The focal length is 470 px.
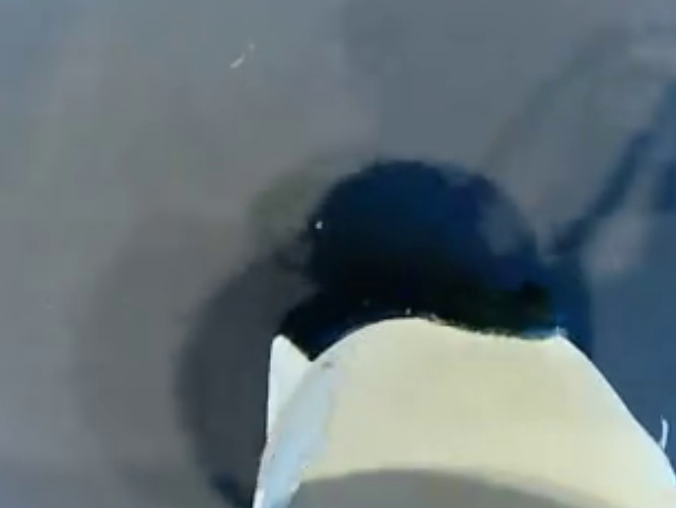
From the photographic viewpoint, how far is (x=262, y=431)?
0.137 m

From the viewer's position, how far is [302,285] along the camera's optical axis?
137 millimetres

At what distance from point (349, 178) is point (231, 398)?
7.5cm

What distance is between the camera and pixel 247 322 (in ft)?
0.452

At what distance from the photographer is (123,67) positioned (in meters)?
0.146

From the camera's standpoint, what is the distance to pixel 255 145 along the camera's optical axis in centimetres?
14.0

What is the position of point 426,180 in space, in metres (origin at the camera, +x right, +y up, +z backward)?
(0.025, 0.022, -0.134)

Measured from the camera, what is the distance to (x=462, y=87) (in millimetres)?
134

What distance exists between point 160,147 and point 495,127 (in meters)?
0.106

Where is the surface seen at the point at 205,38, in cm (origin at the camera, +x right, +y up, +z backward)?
(-5.0, 7.2, -14.4)

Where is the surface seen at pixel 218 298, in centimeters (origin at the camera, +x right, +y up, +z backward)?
(-3.7, -1.2, -13.9)

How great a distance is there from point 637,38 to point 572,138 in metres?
0.052

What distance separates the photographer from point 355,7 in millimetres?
139

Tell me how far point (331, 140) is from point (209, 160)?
1.52 inches

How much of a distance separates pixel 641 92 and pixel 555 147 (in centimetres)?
4.2

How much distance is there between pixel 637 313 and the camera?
0.125 meters

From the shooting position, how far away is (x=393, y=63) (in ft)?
0.449

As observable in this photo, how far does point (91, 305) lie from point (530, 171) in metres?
0.149
